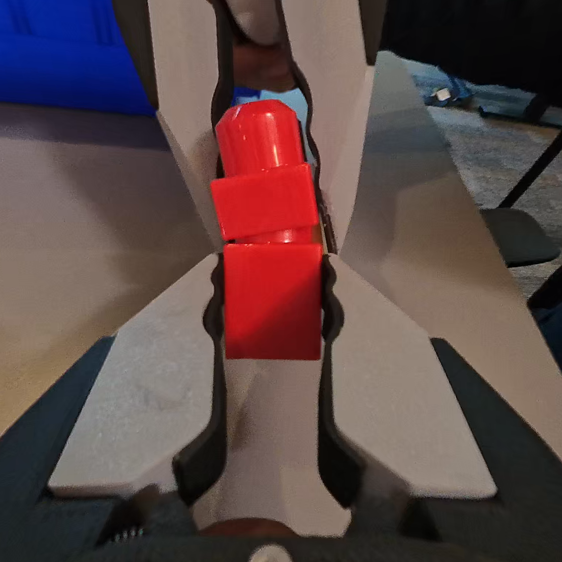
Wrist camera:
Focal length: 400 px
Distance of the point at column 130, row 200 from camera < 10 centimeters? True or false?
false

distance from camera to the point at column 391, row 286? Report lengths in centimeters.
25.3 centimeters

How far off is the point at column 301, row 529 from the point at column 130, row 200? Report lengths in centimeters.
20.7 centimeters

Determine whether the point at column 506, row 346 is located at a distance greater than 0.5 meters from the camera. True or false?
false

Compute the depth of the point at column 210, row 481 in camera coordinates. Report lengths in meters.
0.075 meters

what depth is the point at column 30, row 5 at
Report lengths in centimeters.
23.4 centimeters

